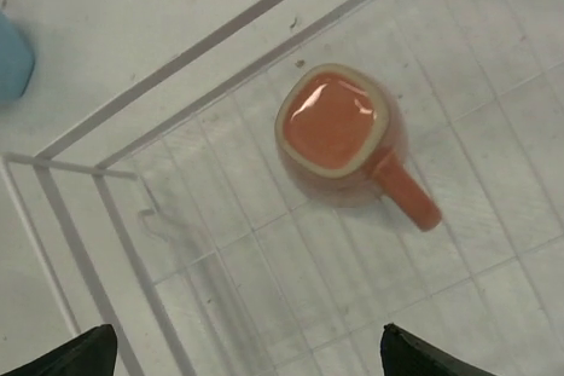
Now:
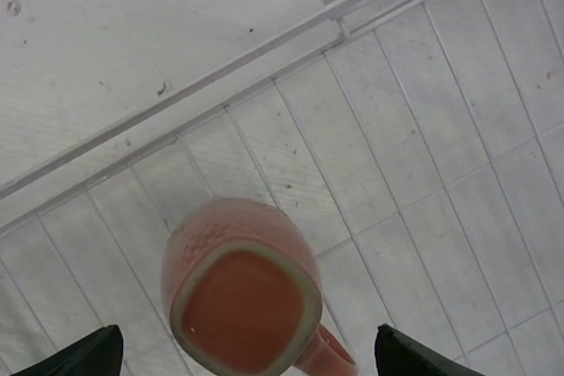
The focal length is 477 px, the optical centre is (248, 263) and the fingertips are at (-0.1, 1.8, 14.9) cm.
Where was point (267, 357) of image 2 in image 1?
[345, 155]
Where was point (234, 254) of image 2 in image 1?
[322, 76]
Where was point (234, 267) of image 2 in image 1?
[322, 87]
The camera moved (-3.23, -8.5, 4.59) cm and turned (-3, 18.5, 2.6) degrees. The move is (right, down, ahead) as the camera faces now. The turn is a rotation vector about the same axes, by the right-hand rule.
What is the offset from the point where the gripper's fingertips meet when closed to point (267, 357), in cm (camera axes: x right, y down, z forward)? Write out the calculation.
Same point in image 1: (345, 155)
Lens distortion: small
With the camera's turn undone = (345, 155) rotated by (3, -18.5, -2.6) degrees = (184, 129)
Parallax in y = 129 - 357 = -228 px
Pixels from centre = 129 - 263 = -134 px
Depth = (focal length * move down - pixels from centre * move ahead) / parallax = (477 * (-8.5) - (-134) * 4.59) / (-228) = (-4054.5 - (-615.06)) / (-228) = -3439.44 / (-228) = 15.1 cm
Right of the camera = (x - centre x) * depth / focal length = (267 - 248) * 15.1 / 477 = 0.6 cm
Down from the camera = (y - centre y) * depth / focal length = (357 - 263) * 15.1 / 477 = 3.0 cm
Offset = (right, down, depth) - fingertips = (0.6, 3.0, 15.1) - (-0.1, 1.8, 14.9) = (0.7, 1.2, 0.2) cm
Between the fingers? yes
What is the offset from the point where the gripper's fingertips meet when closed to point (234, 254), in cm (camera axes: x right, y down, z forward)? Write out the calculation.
Same point in image 1: (322, 76)
Lens distortion: small
With the camera's turn undone = (322, 76) rotated by (3, -18.5, -2.6) degrees = (157, 46)
Parallax in y = 46 - 254 = -208 px
Pixels from centre = 46 - 263 = -217 px
Depth = (focal length * move down - pixels from centre * move ahead) / parallax = (477 * (-8.5) - (-217) * 4.59) / (-208) = (-4054.5 - (-996.03)) / (-208) = -3058.47 / (-208) = 14.7 cm
Right of the camera = (x - centre x) * depth / focal length = (234 - 248) * 14.7 / 477 = -0.4 cm
Down from the camera = (y - centre y) * depth / focal length = (254 - 263) * 14.7 / 477 = -0.3 cm
Offset = (right, down, depth) - fingertips = (-0.4, -0.3, 14.7) - (-0.1, 1.8, 14.9) = (-0.3, -2.1, -0.2) cm
Between the fingers? maybe
